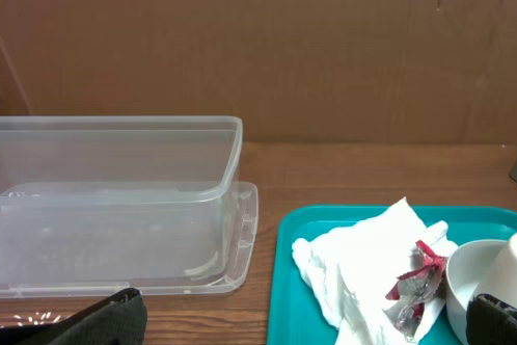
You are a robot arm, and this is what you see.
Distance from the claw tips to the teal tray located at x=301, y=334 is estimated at 7.6 inches.
